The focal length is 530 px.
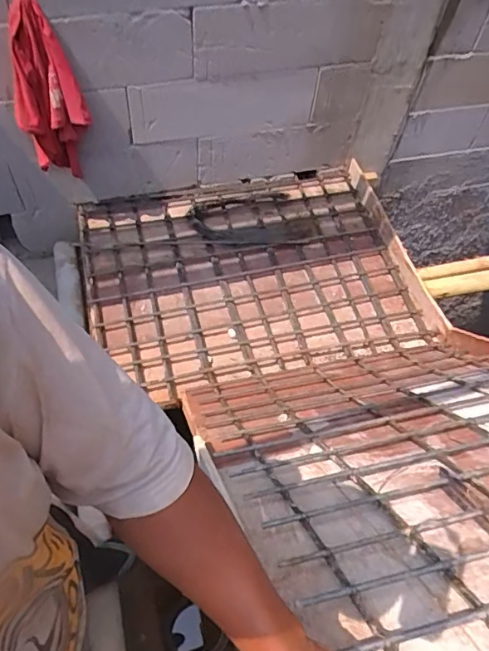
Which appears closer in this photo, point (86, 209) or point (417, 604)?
point (417, 604)

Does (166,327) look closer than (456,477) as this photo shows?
No

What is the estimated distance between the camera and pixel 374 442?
1.072m

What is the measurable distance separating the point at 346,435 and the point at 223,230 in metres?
1.126

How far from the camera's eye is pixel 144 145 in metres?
1.880

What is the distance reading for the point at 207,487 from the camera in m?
0.428

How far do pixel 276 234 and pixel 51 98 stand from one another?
2.921 ft

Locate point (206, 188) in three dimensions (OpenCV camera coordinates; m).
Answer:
(-0.152, -0.544, 2.125)

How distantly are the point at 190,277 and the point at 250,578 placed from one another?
5.005 feet

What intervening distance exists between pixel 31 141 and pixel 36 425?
62.46 inches

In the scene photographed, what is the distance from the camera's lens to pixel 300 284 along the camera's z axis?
1.869m

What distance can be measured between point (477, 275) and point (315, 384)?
3.427ft

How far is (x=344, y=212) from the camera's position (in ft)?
7.011

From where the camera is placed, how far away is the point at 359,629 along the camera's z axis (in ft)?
1.963

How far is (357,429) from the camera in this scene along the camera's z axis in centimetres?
113.3

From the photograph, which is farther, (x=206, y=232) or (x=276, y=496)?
(x=206, y=232)

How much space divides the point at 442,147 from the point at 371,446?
1738mm

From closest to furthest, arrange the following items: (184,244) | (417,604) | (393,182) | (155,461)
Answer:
(155,461), (417,604), (184,244), (393,182)

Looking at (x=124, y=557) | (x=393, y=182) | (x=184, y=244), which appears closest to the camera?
(x=124, y=557)

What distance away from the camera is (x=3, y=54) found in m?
1.474

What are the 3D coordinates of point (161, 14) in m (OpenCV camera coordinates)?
(-0.243, -0.908, 1.589)

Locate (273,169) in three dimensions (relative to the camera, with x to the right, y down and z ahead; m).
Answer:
(0.118, -0.635, 2.198)

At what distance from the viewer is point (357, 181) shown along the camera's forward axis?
7.522 ft
